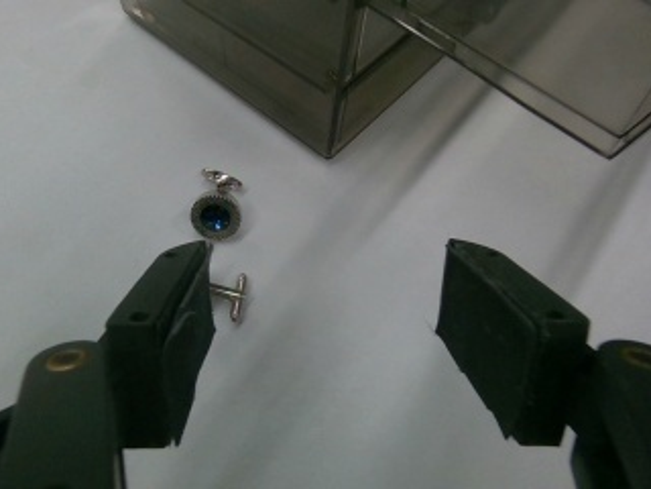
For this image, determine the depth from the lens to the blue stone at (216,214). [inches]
Approximately 6.2 in

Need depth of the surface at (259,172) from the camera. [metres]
Approximately 0.178 m

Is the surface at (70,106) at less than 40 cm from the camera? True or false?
True

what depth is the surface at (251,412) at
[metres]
Approximately 0.140 m

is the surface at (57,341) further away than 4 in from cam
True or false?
True

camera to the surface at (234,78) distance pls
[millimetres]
Approximately 184 mm

